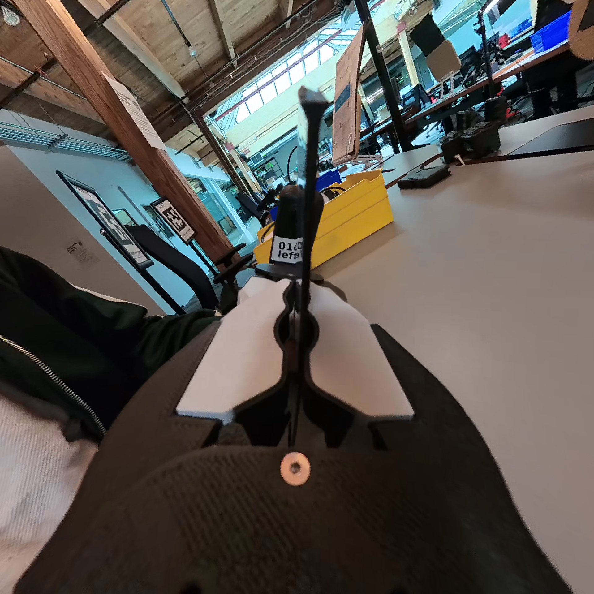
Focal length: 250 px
The distance from the camera to the spot at 525,202 exceeds that to the spot at 82,507 by 10.6in.
From the viewpoint of this photo, the spot at 513,308 is 8.0in away.
The segment joining the spot at 82,507 and the spot at 525,202 has a length of 18.0in.
Along the camera's viewing axis, the spot at 413,89 is 153.4in out.
